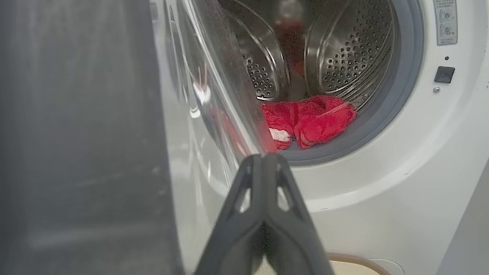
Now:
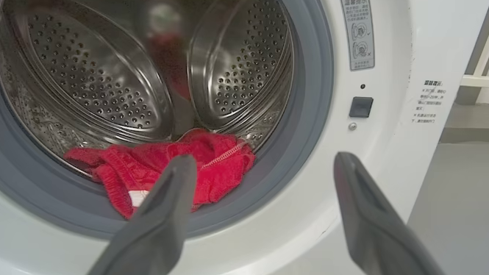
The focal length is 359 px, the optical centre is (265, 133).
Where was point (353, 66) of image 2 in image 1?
[439, 42]
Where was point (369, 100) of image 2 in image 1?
[451, 69]
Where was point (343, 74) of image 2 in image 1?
[430, 48]
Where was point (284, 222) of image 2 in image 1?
[376, 163]
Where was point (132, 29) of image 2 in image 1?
[266, 17]
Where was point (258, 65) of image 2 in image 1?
[363, 49]
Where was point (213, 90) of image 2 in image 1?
[323, 69]
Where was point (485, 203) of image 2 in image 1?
out of view
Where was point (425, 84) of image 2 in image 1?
out of view
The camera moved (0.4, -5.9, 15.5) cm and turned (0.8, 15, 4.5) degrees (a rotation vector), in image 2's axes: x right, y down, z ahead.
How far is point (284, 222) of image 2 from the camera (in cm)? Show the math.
Match in image 1: (376, 163)
Lens distortion: small
With the camera's turn undone = (376, 163) rotated by (-0.8, -15, -4.5) degrees = (281, 162)
Disparity in y = 162 − 222 = -60 px
Pixels from centre = 162 − 133 = 29 px
Depth = (focal length × move down − pixels from centre × move ahead) / disparity = (359 × (-5.9) − 29 × 15.5) / (-60) = (-2118.1 − 449.5) / (-60) = -2567.6 / (-60) = 42.8 cm
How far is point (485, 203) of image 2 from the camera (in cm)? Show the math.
Match in image 1: out of view, so can't triangulate
Depth ≈ 111.9 cm
